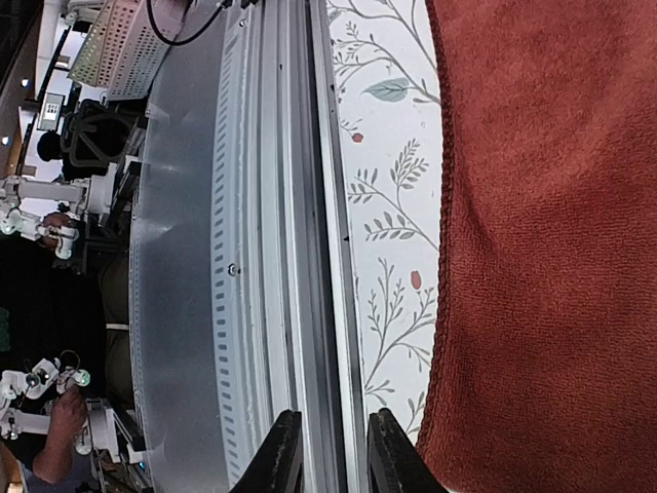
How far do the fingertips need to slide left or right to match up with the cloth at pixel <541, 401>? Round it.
Just about 0.07m to the right.

